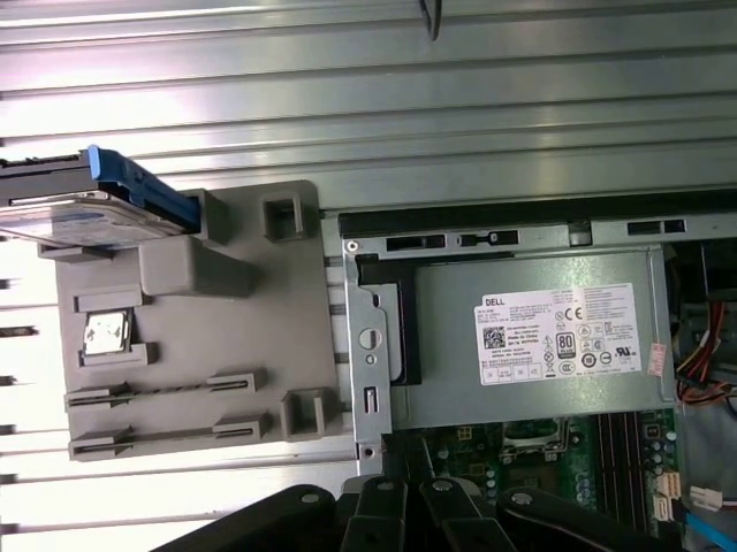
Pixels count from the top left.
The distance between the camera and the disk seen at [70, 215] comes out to 9.8 inches.
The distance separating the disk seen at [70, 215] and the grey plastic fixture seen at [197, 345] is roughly 5.8 inches.
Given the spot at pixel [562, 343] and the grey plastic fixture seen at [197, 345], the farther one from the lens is the grey plastic fixture seen at [197, 345].
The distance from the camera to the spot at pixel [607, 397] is 8.5 inches.
